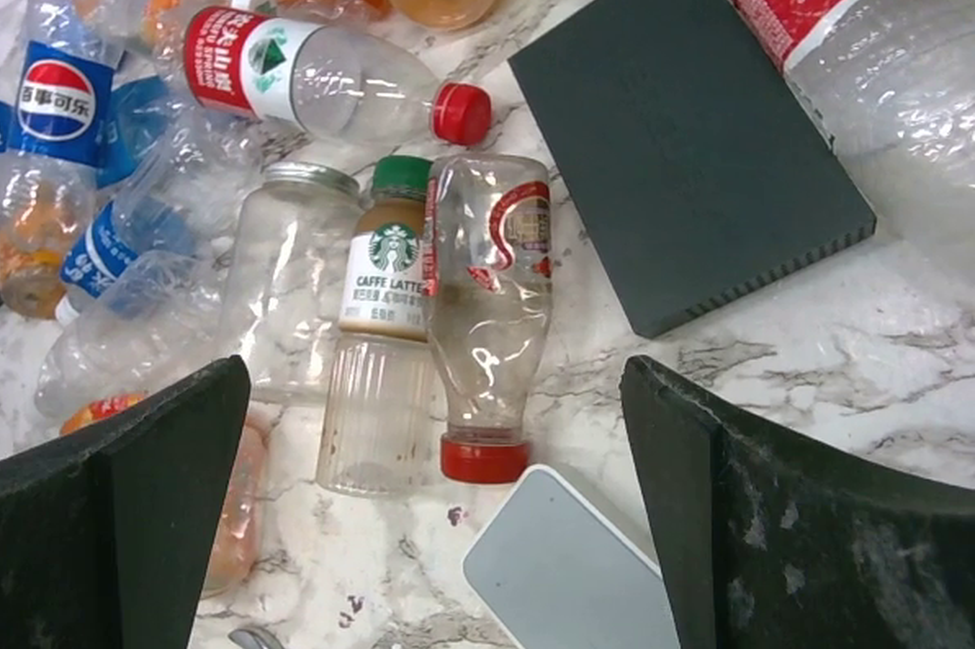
- Which direction, left or right, aligns the end effector with the blue label near (64, 90)? Tell me briefly.
- Left!
- In this picture, how far from the camera is the bottle near (486, 246)? Tell me briefly.
- That's 28.7 cm.
- is it lined up with the bottle near (486, 246) within 4 cm or not
(yes/no)
- No
- Would the blue label near (64, 90) remain out ahead of the end effector after it moves 10 cm forward? (yes/no)
- Yes
